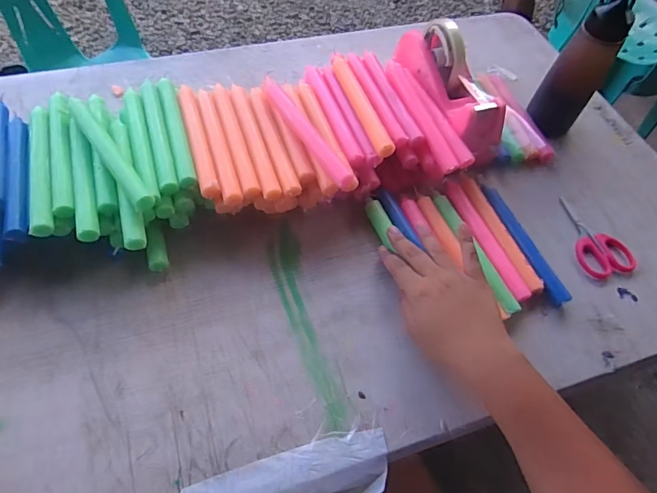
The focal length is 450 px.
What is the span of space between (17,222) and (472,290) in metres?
0.429

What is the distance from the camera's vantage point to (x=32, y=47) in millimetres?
1029

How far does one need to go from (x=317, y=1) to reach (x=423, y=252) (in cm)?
176.8

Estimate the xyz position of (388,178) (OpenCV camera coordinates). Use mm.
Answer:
(73, -83, 542)

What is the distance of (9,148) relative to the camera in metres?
0.466

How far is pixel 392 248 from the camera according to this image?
0.471 metres

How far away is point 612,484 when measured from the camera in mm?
342

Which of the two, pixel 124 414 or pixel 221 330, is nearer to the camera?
pixel 124 414

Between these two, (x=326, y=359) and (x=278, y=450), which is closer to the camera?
(x=278, y=450)

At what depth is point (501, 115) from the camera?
507 millimetres

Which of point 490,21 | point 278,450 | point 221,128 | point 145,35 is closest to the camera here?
point 278,450

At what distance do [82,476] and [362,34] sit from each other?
27.16 inches

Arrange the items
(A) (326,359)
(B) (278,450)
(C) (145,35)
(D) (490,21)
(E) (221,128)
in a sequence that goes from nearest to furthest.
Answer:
1. (B) (278,450)
2. (A) (326,359)
3. (E) (221,128)
4. (D) (490,21)
5. (C) (145,35)

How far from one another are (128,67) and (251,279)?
1.256ft

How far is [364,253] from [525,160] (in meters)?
0.256

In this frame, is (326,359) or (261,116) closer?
(326,359)

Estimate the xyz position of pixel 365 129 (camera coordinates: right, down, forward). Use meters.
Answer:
(0.041, -0.129, 0.488)

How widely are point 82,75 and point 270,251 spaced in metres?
0.379

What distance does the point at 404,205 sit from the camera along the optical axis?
51.1 centimetres

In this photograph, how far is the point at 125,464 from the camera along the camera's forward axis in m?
0.370

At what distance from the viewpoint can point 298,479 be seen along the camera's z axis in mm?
376

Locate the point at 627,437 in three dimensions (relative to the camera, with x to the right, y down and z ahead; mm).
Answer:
(736, 469, 1132)

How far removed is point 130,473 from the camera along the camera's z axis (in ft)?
1.204
